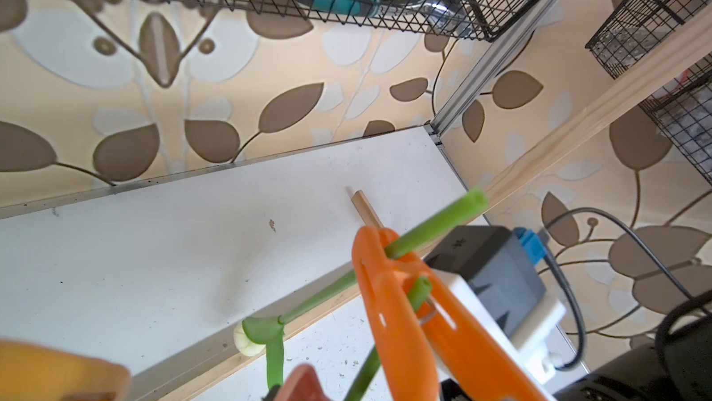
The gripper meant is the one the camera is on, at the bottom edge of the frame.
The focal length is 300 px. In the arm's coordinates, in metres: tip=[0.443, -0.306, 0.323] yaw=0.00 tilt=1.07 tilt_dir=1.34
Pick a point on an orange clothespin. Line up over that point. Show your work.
Orange clothespin: pixel (387, 316)
Spot straight below the gripper: (347, 399)
Gap right in the image ≈ 0.002 m
Gap up in the image ≈ 0.018 m
Image right, in the arm's axes = (cos(yaw), sin(yaw)) = (cos(0.00), sin(0.00)) = (1.000, 0.000)
Image up, in the arm's axes = (-sin(yaw), cos(yaw)) = (0.000, 1.000)
Move = gap right × image right + gap up × image up = 0.002 × (1.000, 0.000) + 0.018 × (0.000, 1.000) = (0.002, 0.018) m
New position = tip + move = (0.443, -0.306) + (0.002, 0.018) = (0.445, -0.288) m
Distance to move = √(0.002² + 0.018²) = 0.018 m
Lined up before the move (within 0.02 m)? 0.018 < 0.02, so yes
